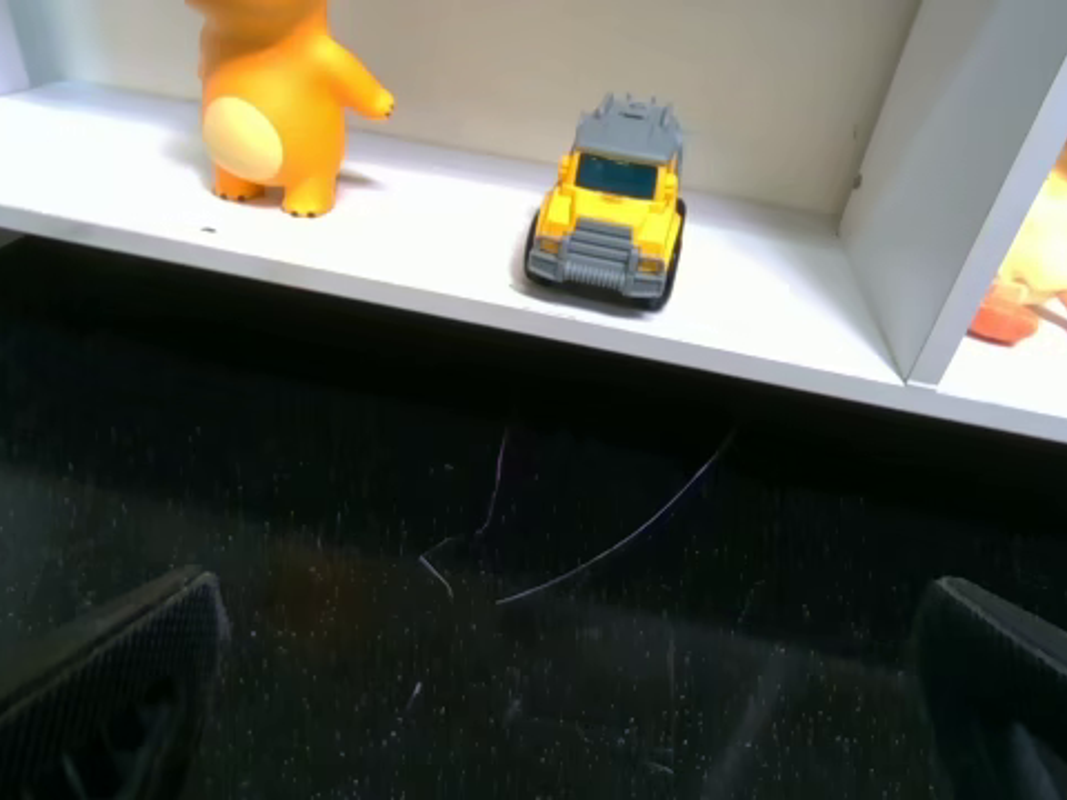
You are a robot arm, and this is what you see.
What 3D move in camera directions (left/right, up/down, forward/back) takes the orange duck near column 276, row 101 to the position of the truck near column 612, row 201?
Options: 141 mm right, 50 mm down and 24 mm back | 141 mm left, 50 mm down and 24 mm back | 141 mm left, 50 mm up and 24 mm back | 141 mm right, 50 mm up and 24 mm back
141 mm right, 50 mm down and 24 mm back
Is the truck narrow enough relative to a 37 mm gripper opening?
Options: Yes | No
No
